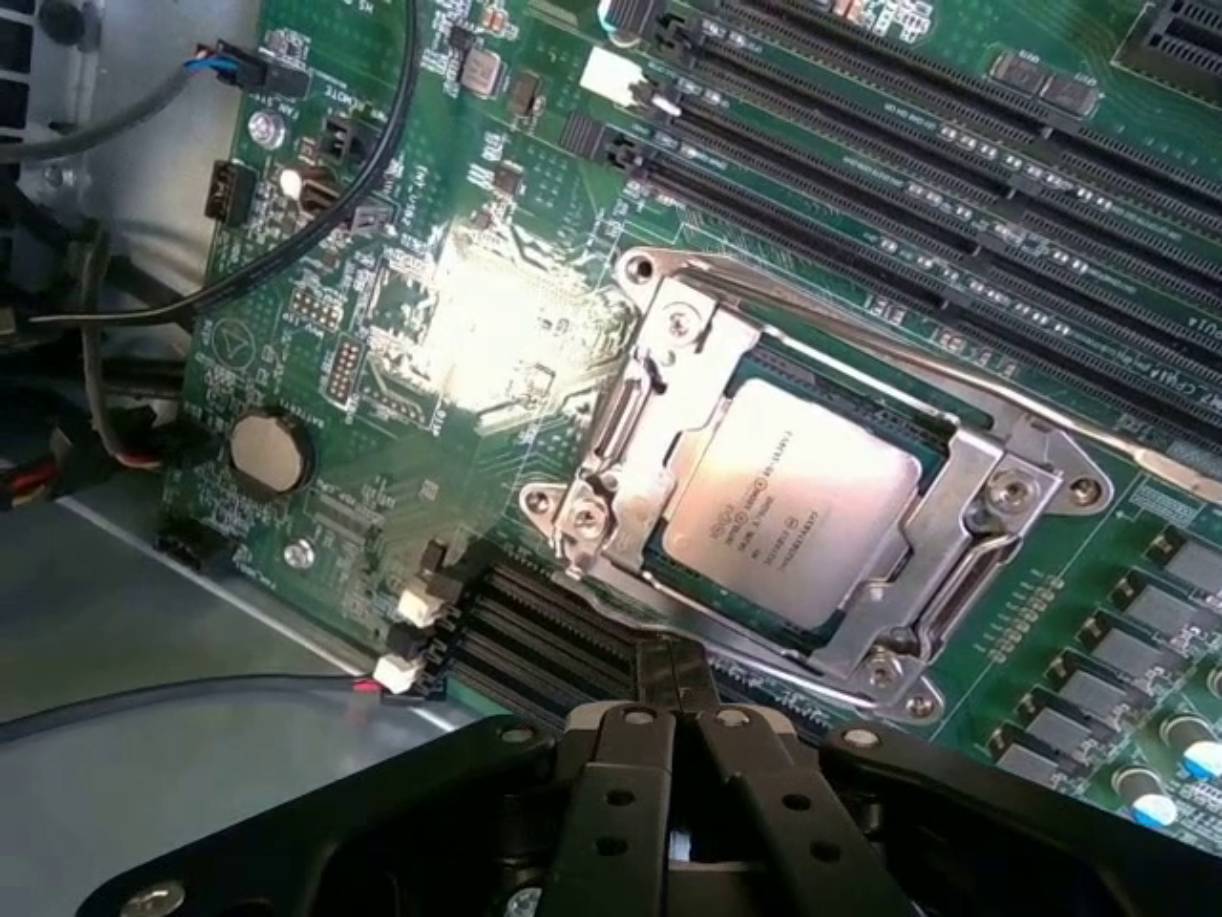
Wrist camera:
Which of these is closer to the viewer: the round coin battery or the cpu? -> The cpu
How wide does the hand have to open to take the cpu (centimetres)? -> 4.0 cm
distance the round coin battery @ (268, 449) and the cpu @ (791, 501)
[centimetres] -> 12.4 cm
